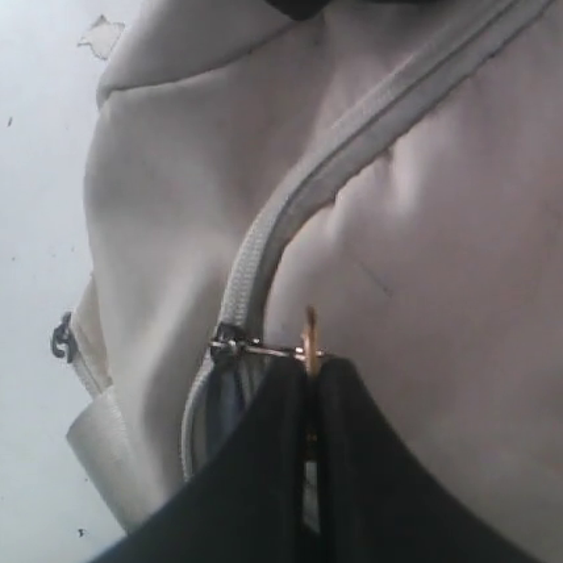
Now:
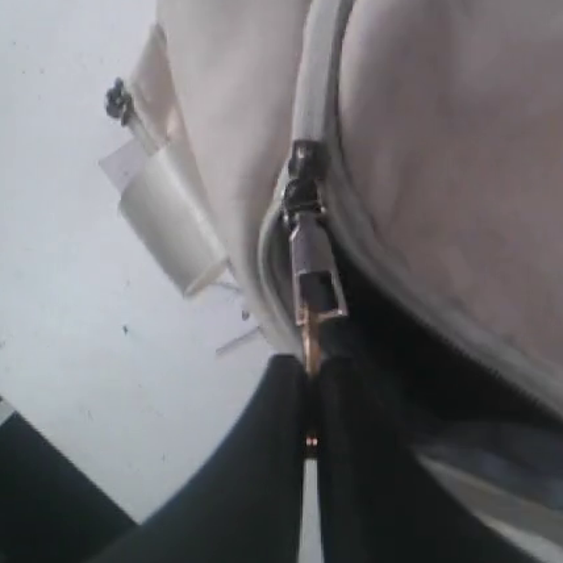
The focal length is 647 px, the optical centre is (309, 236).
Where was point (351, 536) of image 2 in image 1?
on the gripper
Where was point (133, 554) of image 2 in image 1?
on the gripper
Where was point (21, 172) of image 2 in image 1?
out of view
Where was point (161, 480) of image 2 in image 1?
out of view
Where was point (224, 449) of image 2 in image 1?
on the gripper
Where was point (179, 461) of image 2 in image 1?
out of view
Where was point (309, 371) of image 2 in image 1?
on the gripper
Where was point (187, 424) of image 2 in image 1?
out of view
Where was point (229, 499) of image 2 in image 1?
on the gripper
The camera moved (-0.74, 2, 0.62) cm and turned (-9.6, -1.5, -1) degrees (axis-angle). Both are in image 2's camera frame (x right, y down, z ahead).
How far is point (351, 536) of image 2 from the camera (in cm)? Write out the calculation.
Same point in image 1: it moves with the camera, so can't triangulate
Estimated depth ≈ 6.7 cm
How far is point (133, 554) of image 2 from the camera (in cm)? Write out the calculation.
Same point in image 1: it moves with the camera, so can't triangulate
Estimated depth ≈ 6.2 cm
